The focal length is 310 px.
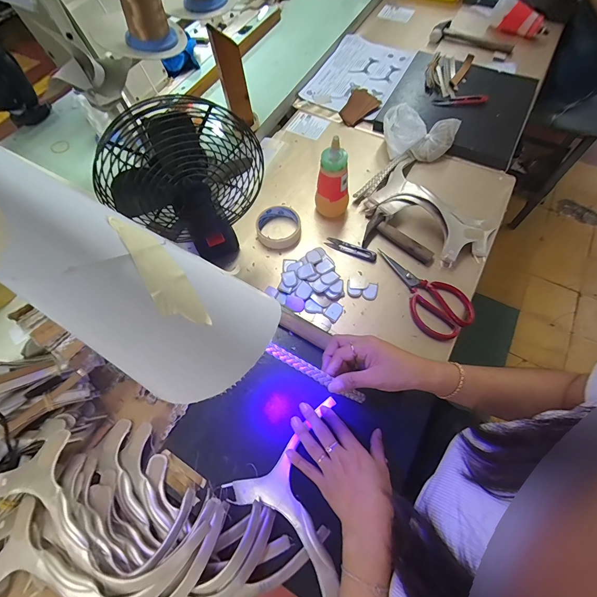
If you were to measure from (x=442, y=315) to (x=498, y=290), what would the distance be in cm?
99.2

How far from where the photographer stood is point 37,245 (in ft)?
0.397

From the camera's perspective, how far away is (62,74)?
36.0 cm

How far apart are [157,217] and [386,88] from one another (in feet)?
2.186

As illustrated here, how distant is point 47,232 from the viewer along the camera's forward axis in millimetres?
122

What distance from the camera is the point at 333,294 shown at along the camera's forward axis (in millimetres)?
545

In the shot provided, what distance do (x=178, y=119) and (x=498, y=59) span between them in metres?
0.891

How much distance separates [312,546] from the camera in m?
0.370

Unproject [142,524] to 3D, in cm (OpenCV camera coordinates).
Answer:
(-19.6, 28.5, 39.5)

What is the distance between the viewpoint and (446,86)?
0.737m

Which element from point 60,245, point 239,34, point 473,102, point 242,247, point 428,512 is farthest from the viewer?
point 239,34

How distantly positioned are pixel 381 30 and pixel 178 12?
75.4 cm

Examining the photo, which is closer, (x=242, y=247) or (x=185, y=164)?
(x=185, y=164)

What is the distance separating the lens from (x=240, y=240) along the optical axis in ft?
2.019

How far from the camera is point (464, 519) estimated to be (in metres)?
0.253

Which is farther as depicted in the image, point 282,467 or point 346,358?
point 282,467

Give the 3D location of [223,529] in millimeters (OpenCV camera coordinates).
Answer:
(-93, 288, 390)

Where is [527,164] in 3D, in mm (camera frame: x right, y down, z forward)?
(1040, -608, 1412)

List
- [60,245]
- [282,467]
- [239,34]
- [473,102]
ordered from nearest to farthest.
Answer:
[60,245] < [282,467] < [473,102] < [239,34]

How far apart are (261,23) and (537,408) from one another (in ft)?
3.558

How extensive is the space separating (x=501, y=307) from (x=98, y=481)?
141.4cm

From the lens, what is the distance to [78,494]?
1.340 ft

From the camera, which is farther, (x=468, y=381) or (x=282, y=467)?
(x=282, y=467)
